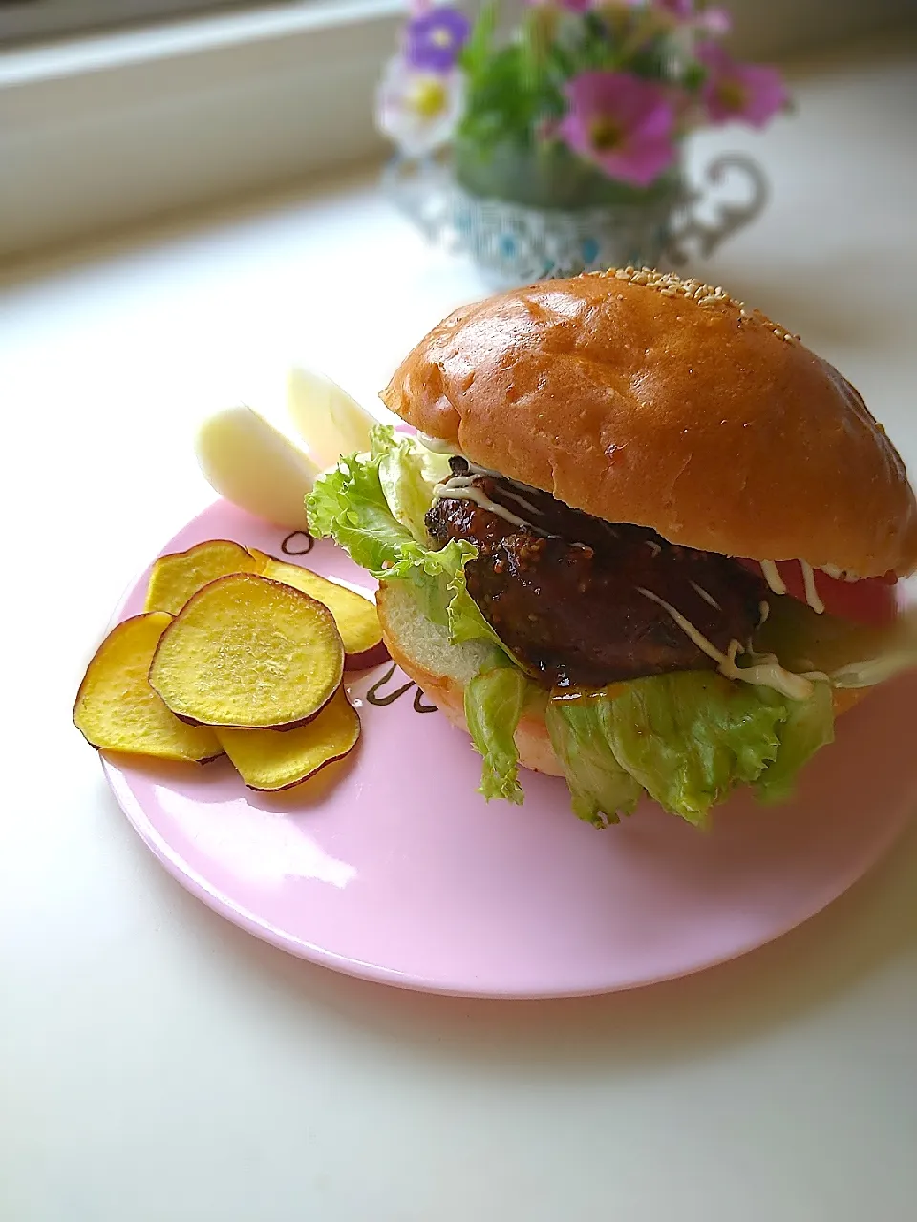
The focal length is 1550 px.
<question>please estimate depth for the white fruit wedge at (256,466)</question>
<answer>around 388 millimetres</answer>
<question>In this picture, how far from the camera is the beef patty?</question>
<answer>around 319 millimetres</answer>
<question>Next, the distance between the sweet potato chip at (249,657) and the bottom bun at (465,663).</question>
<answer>around 49 millimetres</answer>
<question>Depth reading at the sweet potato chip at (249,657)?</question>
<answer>around 340 millimetres</answer>
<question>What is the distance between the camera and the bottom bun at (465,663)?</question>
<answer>around 328 millimetres</answer>
